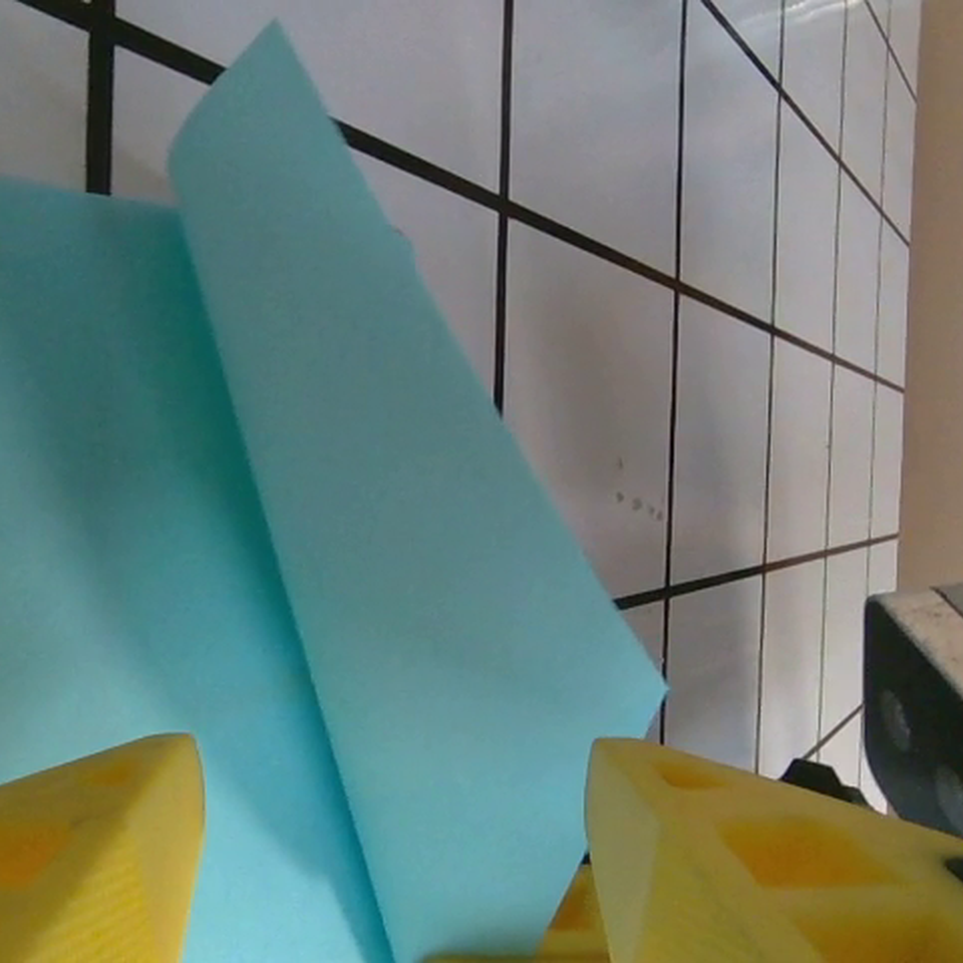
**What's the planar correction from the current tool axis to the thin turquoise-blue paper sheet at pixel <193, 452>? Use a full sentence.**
Before approaching the thin turquoise-blue paper sheet at pixel <193, 452>, the arm must first move 0.031 m left and 0.022 m up.

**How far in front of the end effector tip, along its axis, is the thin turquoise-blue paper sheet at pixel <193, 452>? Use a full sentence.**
Projected onto the approach axis, the distance from the fingertips to the thin turquoise-blue paper sheet at pixel <193, 452> comes to 0.045 m.

